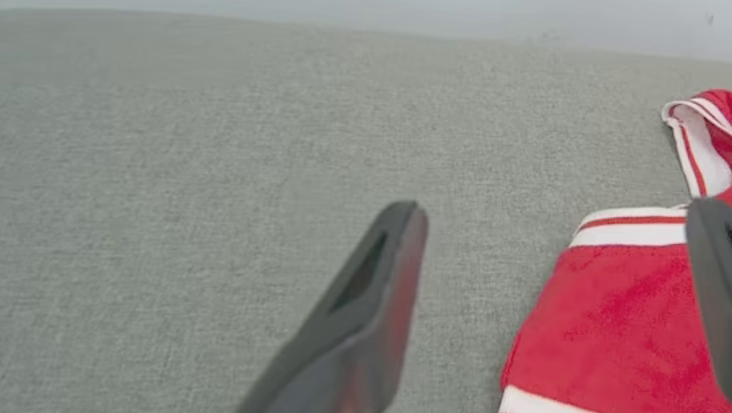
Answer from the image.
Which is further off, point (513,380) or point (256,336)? point (256,336)
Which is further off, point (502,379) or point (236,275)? point (236,275)
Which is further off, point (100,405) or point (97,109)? point (97,109)
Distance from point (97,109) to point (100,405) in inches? 6.4 inches
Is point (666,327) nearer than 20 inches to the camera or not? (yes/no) yes
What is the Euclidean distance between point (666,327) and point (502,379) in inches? 2.4 inches
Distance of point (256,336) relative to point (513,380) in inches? 3.6 inches
